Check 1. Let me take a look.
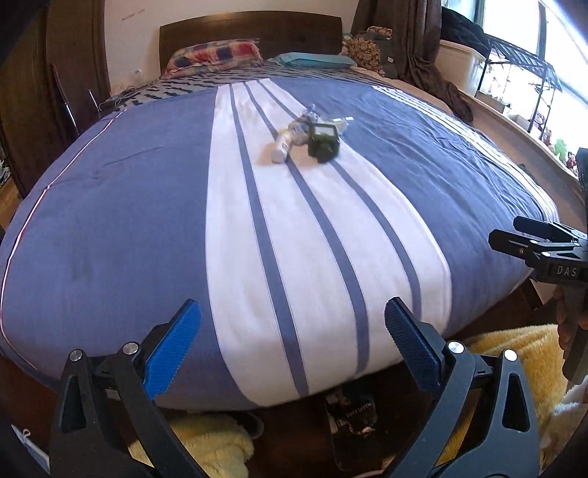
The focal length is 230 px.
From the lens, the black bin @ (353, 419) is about 42.0cm away.
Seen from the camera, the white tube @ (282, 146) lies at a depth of 26.7cm.
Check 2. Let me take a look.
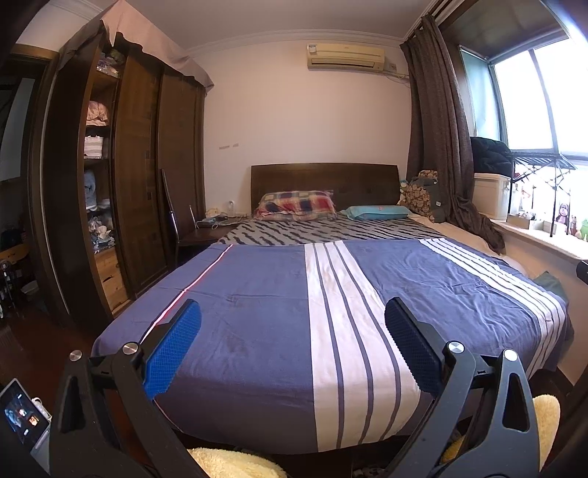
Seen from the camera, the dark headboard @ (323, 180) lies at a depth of 211.4cm.
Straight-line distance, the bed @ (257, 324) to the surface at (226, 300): 15.5cm.
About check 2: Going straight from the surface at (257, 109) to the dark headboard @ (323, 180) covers 103.0cm.
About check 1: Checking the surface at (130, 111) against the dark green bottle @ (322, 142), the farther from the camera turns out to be the surface at (130, 111).
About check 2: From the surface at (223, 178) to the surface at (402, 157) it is 189.3cm.
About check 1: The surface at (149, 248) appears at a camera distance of 17.1cm.
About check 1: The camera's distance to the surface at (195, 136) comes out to 32.8cm.
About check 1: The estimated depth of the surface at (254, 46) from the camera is 103.2cm.
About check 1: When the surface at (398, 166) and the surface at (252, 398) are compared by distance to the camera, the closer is the surface at (252, 398).
